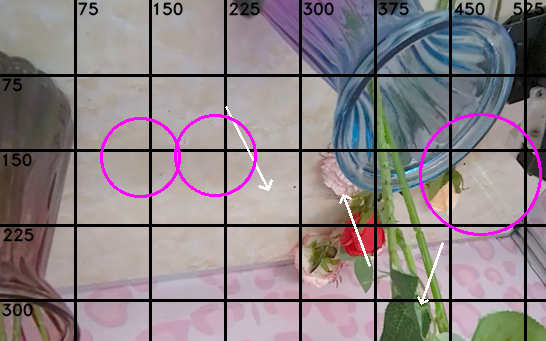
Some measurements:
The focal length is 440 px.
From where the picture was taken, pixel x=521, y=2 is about 477 millimeters away.
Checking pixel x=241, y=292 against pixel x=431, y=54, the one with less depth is pixel x=431, y=54.
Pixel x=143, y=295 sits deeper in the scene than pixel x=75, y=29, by 237 millimeters.
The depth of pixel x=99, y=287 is 597 millimeters.
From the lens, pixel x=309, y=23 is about 263 millimeters away.
